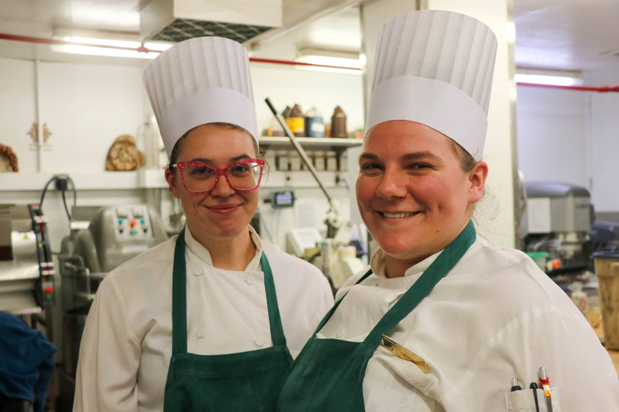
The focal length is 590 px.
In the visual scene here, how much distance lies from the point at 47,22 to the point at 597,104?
7.04 metres

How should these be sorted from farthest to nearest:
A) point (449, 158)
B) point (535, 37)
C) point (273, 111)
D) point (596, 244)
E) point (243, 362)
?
1. point (596, 244)
2. point (535, 37)
3. point (273, 111)
4. point (243, 362)
5. point (449, 158)

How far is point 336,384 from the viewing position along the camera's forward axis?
1.17 m

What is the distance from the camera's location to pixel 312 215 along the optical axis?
6.31 m

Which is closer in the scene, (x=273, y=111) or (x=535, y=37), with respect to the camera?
(x=273, y=111)

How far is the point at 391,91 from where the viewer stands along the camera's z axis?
1.23 meters

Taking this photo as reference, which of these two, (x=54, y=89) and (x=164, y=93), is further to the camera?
(x=54, y=89)

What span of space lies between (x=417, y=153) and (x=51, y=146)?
206 inches

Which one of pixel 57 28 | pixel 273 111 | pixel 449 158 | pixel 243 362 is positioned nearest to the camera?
pixel 449 158

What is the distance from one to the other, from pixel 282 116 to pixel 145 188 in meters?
1.54

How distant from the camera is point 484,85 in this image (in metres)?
1.26

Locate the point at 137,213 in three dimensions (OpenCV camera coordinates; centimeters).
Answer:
(-138, 6, 475)

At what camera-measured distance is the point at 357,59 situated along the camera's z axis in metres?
5.66

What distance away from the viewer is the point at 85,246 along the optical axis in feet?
14.9

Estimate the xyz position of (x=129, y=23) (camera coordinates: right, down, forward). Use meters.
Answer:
(-1.38, -1.40, 4.55)

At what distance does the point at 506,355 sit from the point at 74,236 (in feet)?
15.0

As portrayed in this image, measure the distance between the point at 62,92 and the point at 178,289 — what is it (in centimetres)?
473

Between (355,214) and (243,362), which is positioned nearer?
(243,362)

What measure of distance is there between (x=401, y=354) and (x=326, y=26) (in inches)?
158

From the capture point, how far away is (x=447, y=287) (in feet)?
3.70

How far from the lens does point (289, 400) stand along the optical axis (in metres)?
1.27

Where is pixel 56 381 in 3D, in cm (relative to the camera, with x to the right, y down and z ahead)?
(-214, 149, 500)

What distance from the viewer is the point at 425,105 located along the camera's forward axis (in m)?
1.17
